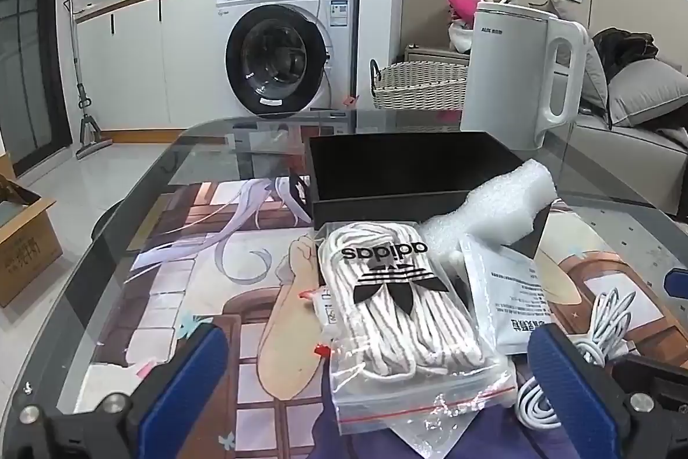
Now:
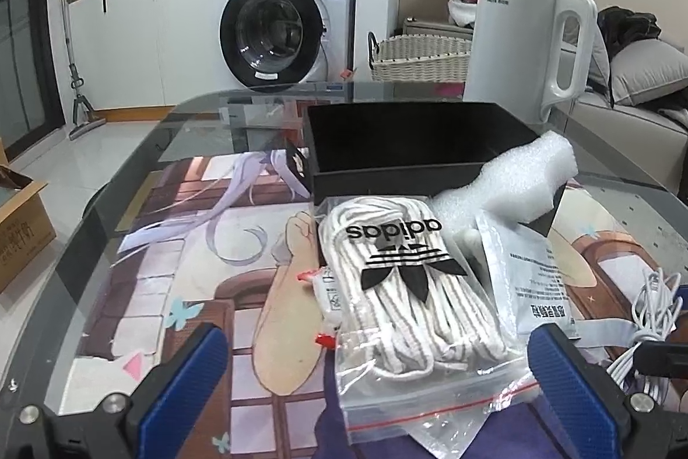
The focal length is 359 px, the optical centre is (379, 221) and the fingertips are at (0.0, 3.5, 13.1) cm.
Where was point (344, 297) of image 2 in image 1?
[339, 311]
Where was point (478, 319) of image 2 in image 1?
[458, 330]
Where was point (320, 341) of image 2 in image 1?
[319, 351]
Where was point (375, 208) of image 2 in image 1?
[368, 232]
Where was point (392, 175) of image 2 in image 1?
[384, 202]
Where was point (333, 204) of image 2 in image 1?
[331, 229]
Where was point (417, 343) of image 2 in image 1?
[402, 349]
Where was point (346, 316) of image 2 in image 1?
[340, 327]
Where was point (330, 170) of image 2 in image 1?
[329, 198]
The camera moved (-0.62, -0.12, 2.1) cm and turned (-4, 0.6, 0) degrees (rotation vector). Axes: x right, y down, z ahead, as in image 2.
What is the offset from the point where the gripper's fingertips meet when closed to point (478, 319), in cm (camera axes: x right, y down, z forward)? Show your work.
Match in image 1: (458, 330)
Lens distortion: too large to triangulate
Depth by eye ≈ 13.7 cm
Right of the camera ≈ 4.0 cm
Down from the camera ≈ 3.9 cm
From the fingertips = (right, down, depth) - fingertips = (4.0, 3.9, 13.7) - (0.0, 3.5, 13.1) = (4.0, 0.4, 0.6) cm
Would the fingertips close on that exact spot? maybe
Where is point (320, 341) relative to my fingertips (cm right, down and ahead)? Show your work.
Match in image 1: (319, 351)
Lens distortion: too large to triangulate
Depth by eye ≈ 17.1 cm
Right of the camera ≈ -2.9 cm
Down from the camera ≈ 6.0 cm
From the fingertips = (right, down, depth) - fingertips = (-2.9, 6.0, 17.1) - (0.0, 3.5, 13.1) = (-2.9, 2.5, 4.0) cm
Would the fingertips close on that exact spot? no
